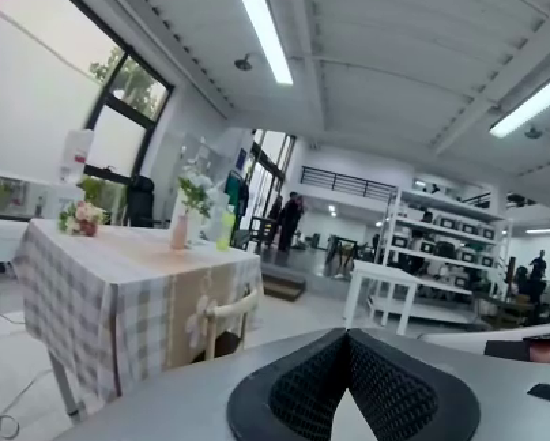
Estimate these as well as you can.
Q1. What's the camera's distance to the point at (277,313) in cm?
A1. About 217 cm.

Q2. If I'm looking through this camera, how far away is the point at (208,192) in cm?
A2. About 75 cm.

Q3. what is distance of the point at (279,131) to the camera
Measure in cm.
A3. About 359 cm.

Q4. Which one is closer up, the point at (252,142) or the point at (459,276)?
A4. The point at (459,276).

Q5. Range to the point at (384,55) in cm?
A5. About 152 cm.

